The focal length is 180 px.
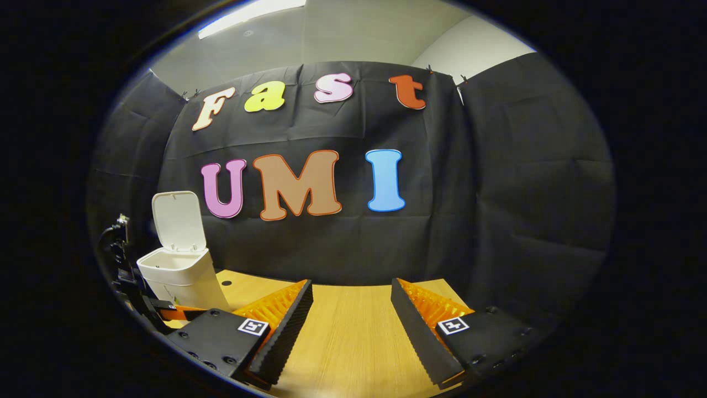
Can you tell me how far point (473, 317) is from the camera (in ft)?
0.22

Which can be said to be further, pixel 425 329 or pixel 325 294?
pixel 325 294

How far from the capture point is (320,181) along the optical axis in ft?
2.28

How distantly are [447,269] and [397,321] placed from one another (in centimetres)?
42.3

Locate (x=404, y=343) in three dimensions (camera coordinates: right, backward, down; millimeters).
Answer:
(147, -338, 373)

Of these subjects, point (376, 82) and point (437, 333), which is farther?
point (376, 82)

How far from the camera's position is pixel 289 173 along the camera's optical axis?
69.4 centimetres

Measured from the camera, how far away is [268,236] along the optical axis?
2.397 feet

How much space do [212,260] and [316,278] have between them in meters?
0.60

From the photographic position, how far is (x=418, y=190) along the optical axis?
685 millimetres

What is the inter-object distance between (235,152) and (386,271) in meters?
0.92

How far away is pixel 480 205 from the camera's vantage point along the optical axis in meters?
0.67

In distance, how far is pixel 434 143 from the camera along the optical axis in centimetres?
65.9

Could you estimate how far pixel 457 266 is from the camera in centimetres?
71.7

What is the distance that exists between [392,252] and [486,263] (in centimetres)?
47.3

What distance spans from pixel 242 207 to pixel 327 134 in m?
0.52

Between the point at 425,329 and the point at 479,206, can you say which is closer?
the point at 425,329

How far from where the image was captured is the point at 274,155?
68.9 centimetres

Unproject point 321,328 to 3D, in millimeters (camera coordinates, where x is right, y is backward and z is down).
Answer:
(-75, -429, 368)

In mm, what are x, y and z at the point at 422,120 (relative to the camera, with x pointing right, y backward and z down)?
(339, -658, -486)

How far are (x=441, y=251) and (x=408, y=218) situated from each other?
236mm
